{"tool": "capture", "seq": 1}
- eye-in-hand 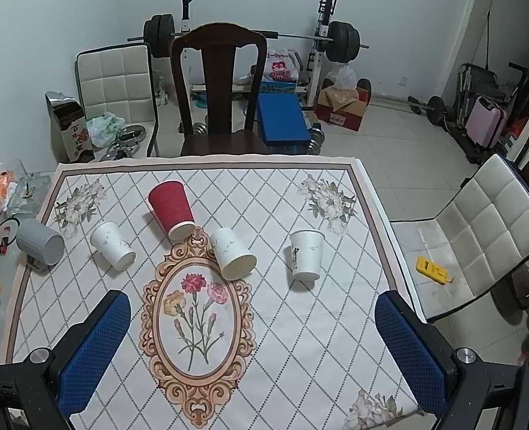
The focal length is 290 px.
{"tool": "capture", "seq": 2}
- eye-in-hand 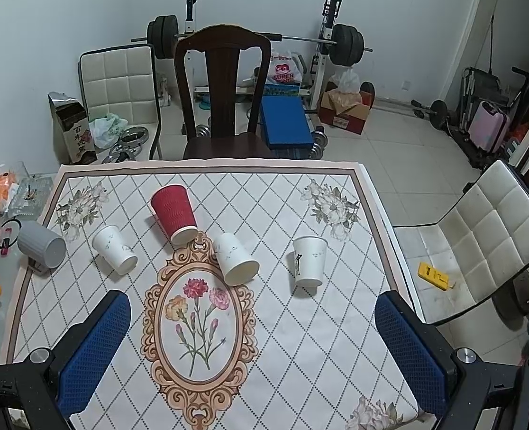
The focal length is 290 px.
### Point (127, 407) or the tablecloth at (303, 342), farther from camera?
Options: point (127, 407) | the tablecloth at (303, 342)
the tablecloth at (303, 342)

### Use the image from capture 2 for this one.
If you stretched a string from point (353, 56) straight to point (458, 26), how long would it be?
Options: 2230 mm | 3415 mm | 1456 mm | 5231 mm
1456 mm

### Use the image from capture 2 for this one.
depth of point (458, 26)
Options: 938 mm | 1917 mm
1917 mm

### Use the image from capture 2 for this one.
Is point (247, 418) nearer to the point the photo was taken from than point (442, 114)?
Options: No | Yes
Yes

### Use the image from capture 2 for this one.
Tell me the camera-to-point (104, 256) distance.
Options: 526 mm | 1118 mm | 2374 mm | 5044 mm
526 mm

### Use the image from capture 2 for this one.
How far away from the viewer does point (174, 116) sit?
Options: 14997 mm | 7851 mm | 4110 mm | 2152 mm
2152 mm

